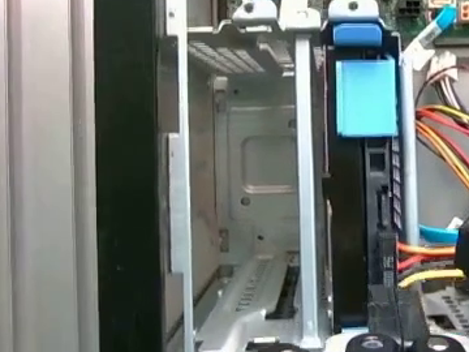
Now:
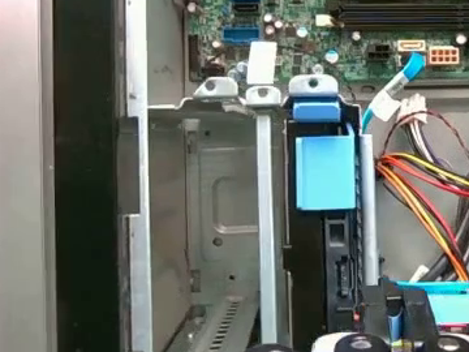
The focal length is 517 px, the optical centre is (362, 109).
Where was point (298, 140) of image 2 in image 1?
[339, 63]
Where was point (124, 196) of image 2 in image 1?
[164, 116]
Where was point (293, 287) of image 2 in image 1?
[332, 219]
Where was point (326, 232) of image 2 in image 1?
[366, 161]
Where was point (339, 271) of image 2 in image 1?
[379, 201]
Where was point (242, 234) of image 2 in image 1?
[271, 193]
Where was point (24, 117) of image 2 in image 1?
[54, 77]
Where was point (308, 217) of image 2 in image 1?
[347, 145]
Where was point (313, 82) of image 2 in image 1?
[353, 5]
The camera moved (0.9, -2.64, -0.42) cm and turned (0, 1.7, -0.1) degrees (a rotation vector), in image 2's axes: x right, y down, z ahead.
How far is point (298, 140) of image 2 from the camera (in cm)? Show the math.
Same point in image 1: (339, 63)
Lens distortion: small
Without the rotation = (339, 63) rotated by (0, -1.7, 0.1) degrees = (324, 63)
Parallax in y = 63 - 140 = -77 px
Pixels from centre = 63 - 109 = -46 px
Depth = (focal length * move down - pixels from centre * move ahead) / parallax = (517 * (-2.64) - (-46) * (-0.42)) / (-77) = (-1364.88 - 19.32) / (-77) = -1384.2 / (-77) = 18.0 cm
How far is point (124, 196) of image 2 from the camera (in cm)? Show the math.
Same point in image 1: (164, 116)
Lens distortion: small
Without the rotation = (164, 116) rotated by (0, -1.7, 0.1) degrees = (146, 116)
Parallax in y = 116 - 196 = -80 px
Pixels from centre = 116 - 109 = 7 px
Depth = (focal length * move down - pixels from centre * move ahead) / parallax = (517 * (-2.64) - 7 * (-0.42)) / (-80) = (-1364.88 - (-2.94)) / (-80) = -1361.94 / (-80) = 17.0 cm
